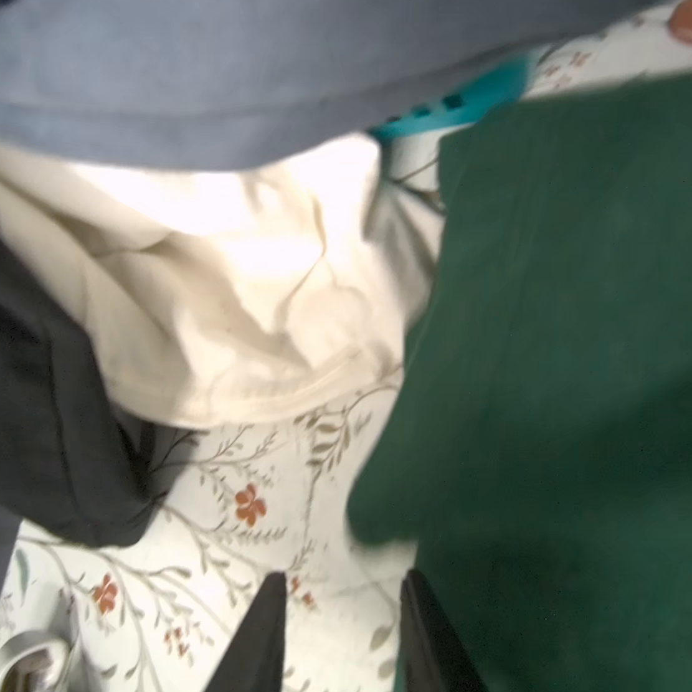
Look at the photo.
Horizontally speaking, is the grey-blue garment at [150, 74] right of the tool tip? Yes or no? no
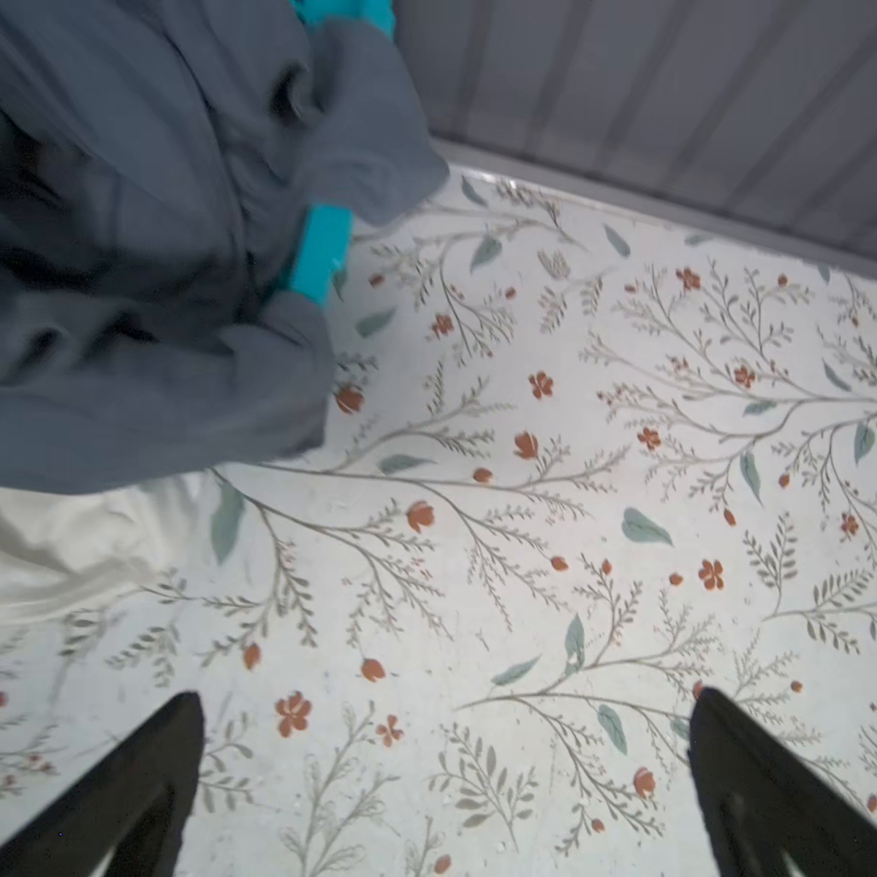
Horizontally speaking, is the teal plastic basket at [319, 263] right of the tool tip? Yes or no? no
